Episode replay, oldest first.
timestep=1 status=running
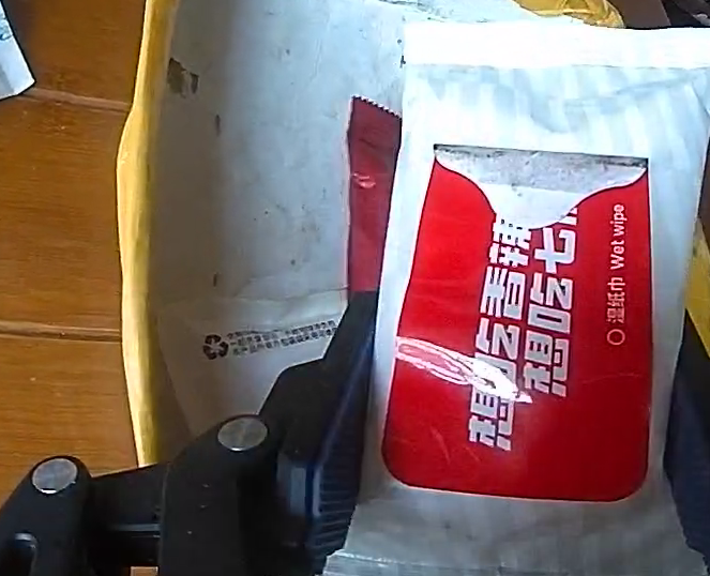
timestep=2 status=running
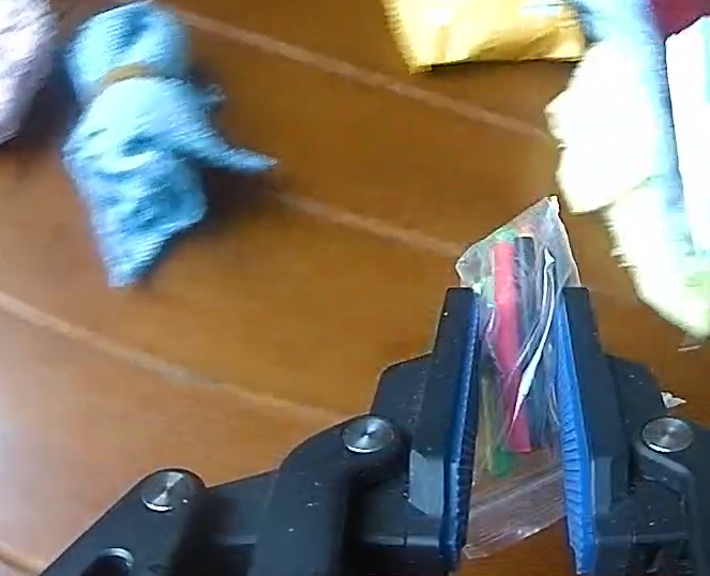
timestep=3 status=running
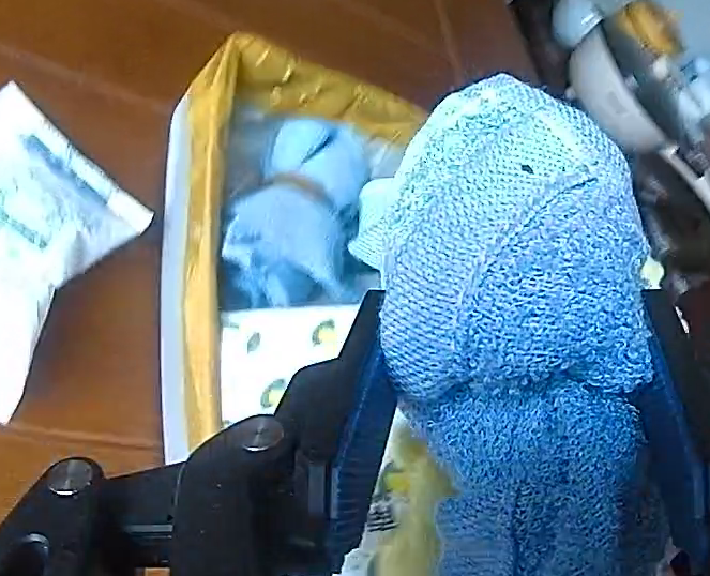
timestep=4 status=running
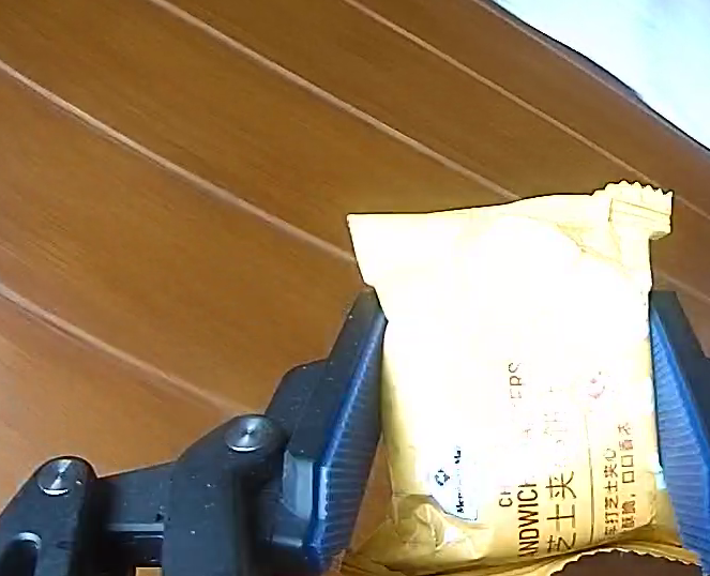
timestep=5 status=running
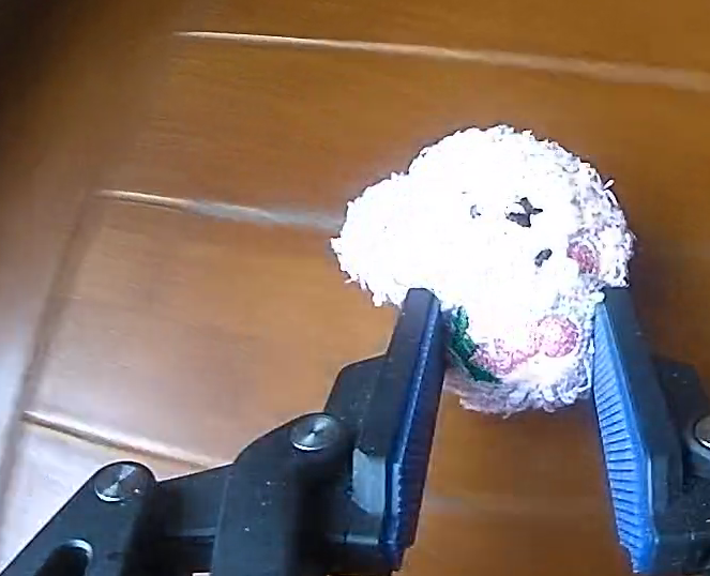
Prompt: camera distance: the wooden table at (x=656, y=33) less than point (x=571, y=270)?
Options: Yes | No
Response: No

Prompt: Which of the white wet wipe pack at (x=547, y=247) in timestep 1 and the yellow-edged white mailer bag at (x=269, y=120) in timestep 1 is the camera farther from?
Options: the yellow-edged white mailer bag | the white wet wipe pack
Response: the yellow-edged white mailer bag

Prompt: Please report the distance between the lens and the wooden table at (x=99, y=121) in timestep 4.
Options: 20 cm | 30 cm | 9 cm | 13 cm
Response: 20 cm

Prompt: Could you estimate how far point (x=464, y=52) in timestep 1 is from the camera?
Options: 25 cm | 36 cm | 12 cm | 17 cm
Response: 12 cm

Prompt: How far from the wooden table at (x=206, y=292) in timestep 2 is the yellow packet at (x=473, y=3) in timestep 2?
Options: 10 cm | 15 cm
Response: 15 cm

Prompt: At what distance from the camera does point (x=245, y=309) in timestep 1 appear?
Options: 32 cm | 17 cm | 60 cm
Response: 17 cm

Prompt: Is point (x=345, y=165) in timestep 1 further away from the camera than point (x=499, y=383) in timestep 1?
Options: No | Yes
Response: Yes

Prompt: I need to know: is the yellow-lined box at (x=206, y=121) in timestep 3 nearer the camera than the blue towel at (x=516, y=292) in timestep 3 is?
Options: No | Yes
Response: No

